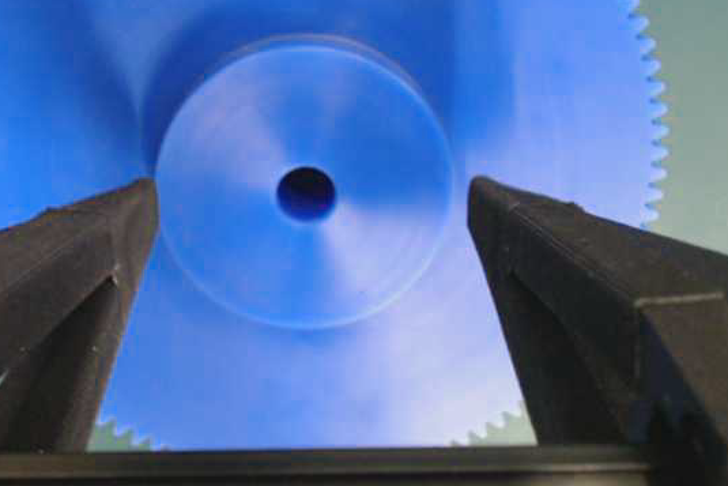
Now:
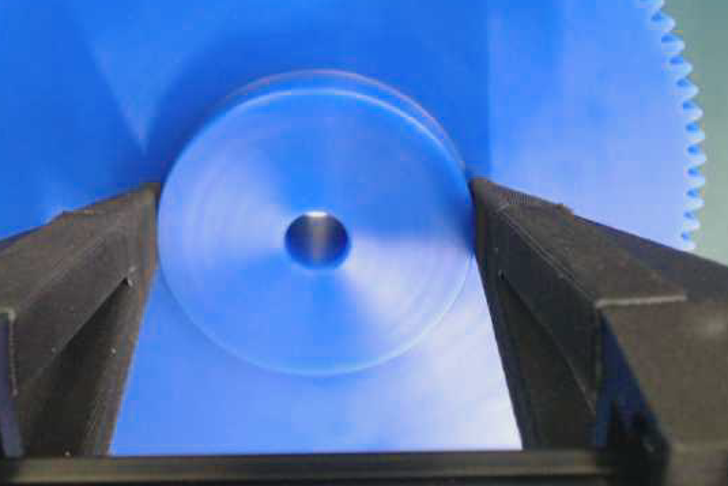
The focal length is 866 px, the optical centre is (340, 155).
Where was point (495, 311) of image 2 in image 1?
on the gripper
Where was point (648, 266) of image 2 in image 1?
on the gripper
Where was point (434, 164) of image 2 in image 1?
moved
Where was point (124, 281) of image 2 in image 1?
on the gripper
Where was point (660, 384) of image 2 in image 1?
on the gripper
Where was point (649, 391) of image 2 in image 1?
on the gripper
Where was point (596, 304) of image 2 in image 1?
on the gripper
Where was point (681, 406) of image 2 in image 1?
on the gripper
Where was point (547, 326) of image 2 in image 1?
on the gripper
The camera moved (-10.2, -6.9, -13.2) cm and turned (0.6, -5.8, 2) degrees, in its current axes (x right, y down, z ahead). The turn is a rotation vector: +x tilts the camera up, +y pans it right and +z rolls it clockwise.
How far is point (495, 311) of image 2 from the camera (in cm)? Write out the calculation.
Match in image 1: it moves with the camera, so can't triangulate
Depth by eye ≈ 14.5 cm
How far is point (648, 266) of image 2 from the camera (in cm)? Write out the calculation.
Match in image 1: it moves with the camera, so can't triangulate
Depth by eye ≈ 10.8 cm
